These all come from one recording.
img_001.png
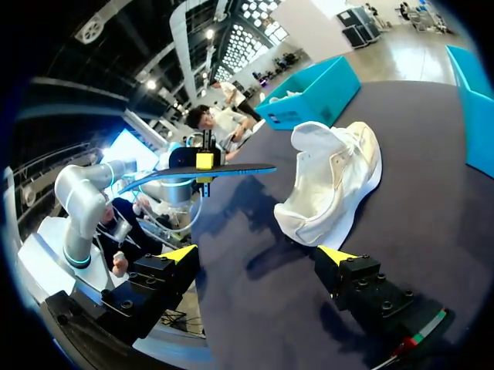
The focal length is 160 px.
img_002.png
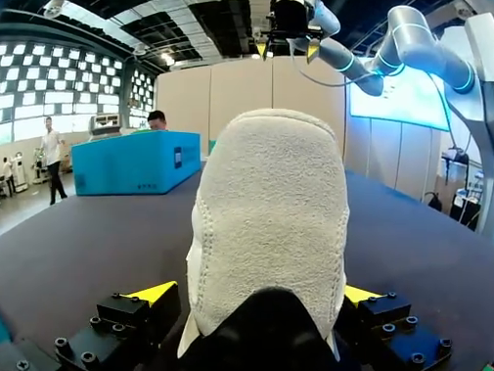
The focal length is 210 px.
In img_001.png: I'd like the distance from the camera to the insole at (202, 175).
around 18.5 cm
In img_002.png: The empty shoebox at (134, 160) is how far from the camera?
around 41.6 cm
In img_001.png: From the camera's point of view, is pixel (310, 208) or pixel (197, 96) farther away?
pixel (197, 96)
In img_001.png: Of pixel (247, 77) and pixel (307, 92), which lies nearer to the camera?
pixel (307, 92)
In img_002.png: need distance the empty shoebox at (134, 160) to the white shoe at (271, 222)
around 44.5 cm
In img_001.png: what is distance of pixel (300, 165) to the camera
around 26.2 cm
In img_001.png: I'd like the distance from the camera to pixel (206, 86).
around 631.2 cm
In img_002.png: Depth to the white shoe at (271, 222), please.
around 6.4 cm
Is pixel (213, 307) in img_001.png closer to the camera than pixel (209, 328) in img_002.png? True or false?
false
